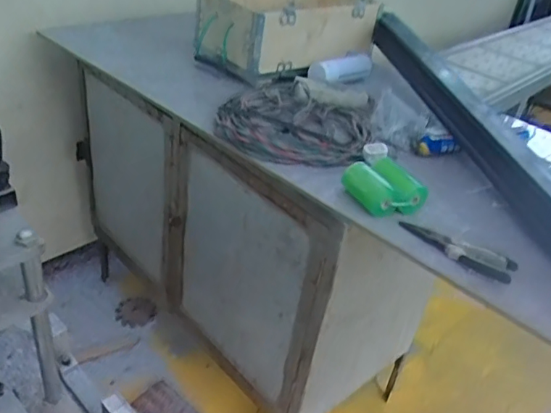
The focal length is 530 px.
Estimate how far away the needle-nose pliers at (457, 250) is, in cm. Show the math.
Edges: (398, 223), (516, 270)
Real span across the line of sight ≈ 20.5 cm
Span in the image = sqrt((516 - 398)^2 + (270 - 223)^2) = 127 px
Depth = focal length * real span / span in the image = 530 * 20.5 / 127 = 85.6 cm
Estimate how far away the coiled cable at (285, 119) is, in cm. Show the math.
Edges: (214, 120), (372, 134)
Real span across the line of sight ≈ 34.3 cm
Span in the image = sqrt((372 - 214)^2 + (134 - 120)^2) = 159 px
Depth = focal length * real span / span in the image = 530 * 34.3 / 159 = 114.3 cm
